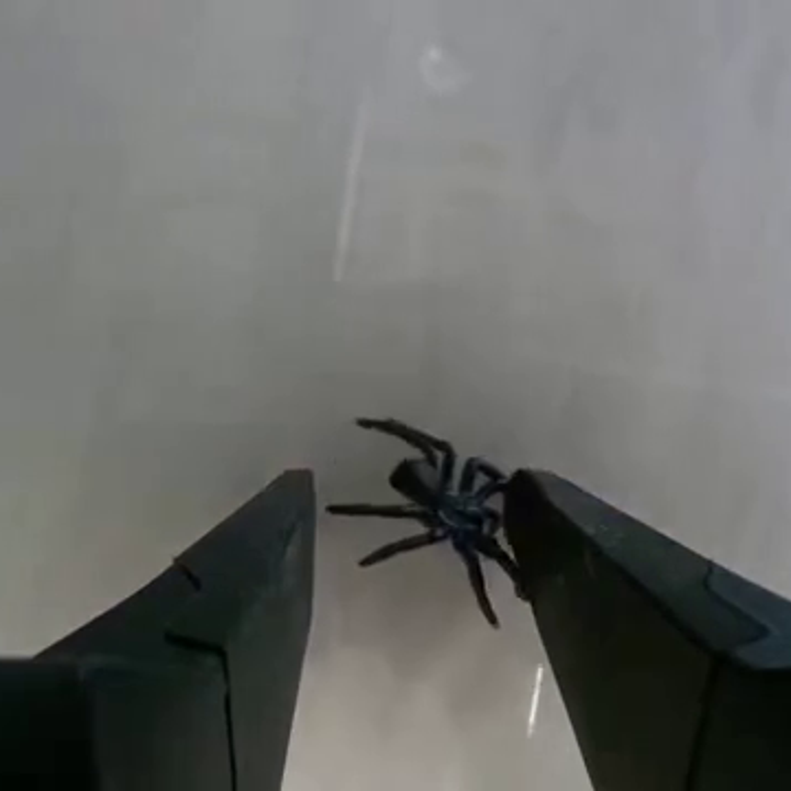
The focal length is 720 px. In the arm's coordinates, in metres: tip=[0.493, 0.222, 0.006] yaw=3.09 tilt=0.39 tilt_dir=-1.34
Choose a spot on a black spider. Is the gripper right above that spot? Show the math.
Black spider: at (438, 510)
Going straight down, the gripper lands at: (438, 517)
Offset right in the picture: about 0.000 m
Offset up in the picture: about 0.001 m
Picture right, in the arm's axes = (cos(yaw), sin(yaw)) = (cos(3.09), sin(3.09)) = (-0.999, 0.052)
Picture up, in the arm's axes = (-sin(yaw), cos(yaw)) = (-0.052, -0.999)
Move = offset right * picture right + offset up * picture up = 0.000 * (-0.999, 0.052) + 0.001 * (-0.052, -0.999) = (0.000, -0.001) m
Goal = tip + move = (0.493, 0.222) + (0.000, -0.001) = (0.493, 0.221) m
Length of the move = sqrt(0.000^2 + (-0.001)^2) = 0.001 m
Lined up (within 0.02 m)? 0.001 < 0.02, so yes
